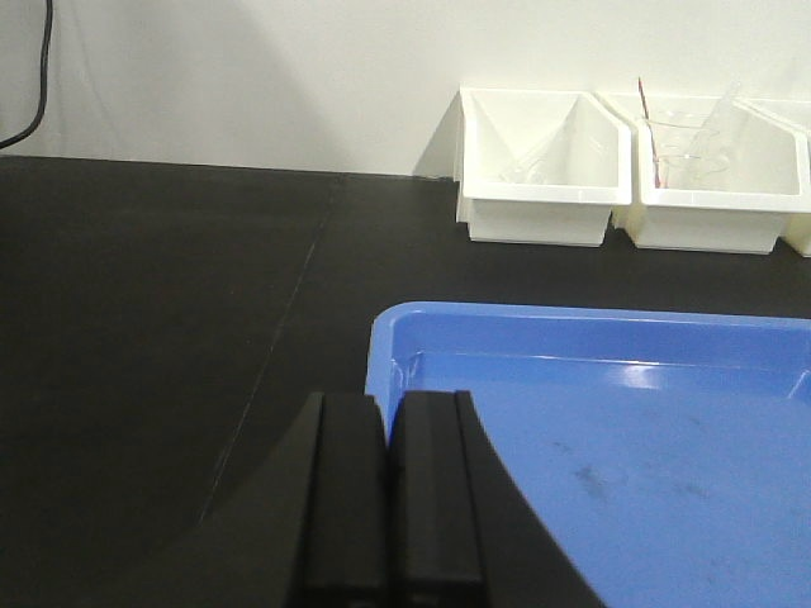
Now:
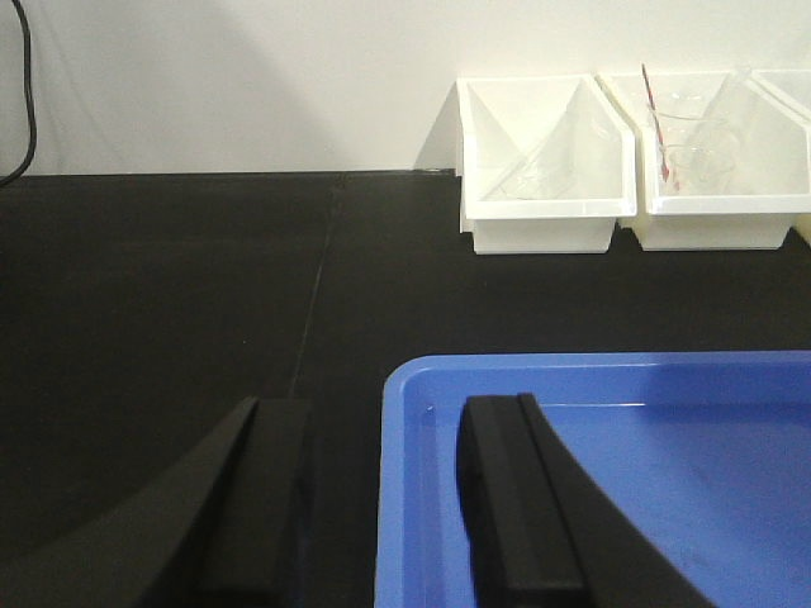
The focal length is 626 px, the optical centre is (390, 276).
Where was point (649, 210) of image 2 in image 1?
[644, 201]
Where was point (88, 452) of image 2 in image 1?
[59, 371]
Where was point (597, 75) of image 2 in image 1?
[596, 93]
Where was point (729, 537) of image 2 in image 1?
[725, 475]
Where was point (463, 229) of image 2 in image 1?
[459, 219]
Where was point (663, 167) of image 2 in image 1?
[656, 177]
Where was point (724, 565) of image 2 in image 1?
[721, 498]
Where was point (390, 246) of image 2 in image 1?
[386, 230]
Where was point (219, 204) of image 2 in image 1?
[218, 189]
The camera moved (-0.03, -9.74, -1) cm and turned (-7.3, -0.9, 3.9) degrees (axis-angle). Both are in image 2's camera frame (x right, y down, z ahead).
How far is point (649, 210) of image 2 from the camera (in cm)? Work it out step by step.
Match in image 1: (644, 201)
Lens distortion: small
Without the rotation = (644, 201) rotated by (7.3, 0.9, -3.9) degrees = (654, 99)
Shift in y = 99 - 210 = -111 px
Pixels from centre = 99 - 276 = -177 px
Depth = (focal length * move down - pixels from centre * move ahead) / shift = (626 * (-9.74) - (-177) * (-1)) / (-111) = (-6097.24 - 177) / (-111) = -6274.24 / (-111) = 56.5 cm
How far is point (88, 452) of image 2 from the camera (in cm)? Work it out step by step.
Match in image 1: (59, 371)
Lens distortion: small
Without the rotation = (59, 371) rotated by (7.3, 0.9, -3.9) degrees = (80, 312)
Shift in y = 312 - 452 = -140 px
Pixels from centre = 312 - 276 = 36 px
Depth = (focal length * move down - pixels from centre * move ahead) / shift = (626 * (-9.74) - 36 * (-1)) / (-140) = (-6097.24 - (-36)) / (-140) = -6061.24 / (-140) = 43.3 cm
